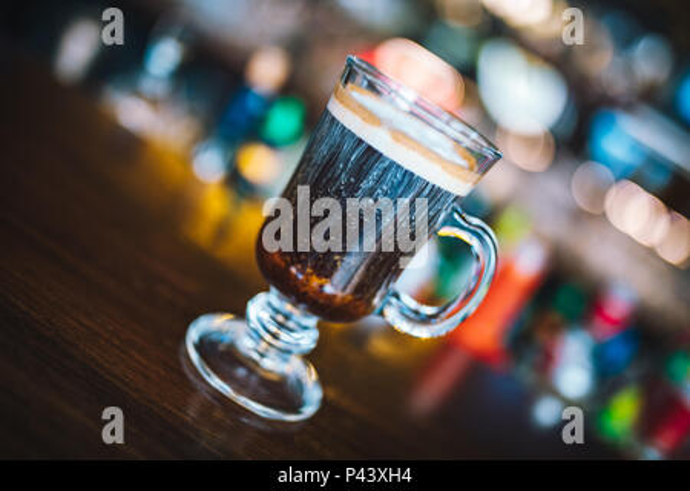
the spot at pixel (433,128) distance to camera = 400 mm
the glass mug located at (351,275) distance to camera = 423 mm
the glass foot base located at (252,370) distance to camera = 428 mm
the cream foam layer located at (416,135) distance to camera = 401 mm
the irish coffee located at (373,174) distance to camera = 408 mm
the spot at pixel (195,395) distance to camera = 392 mm
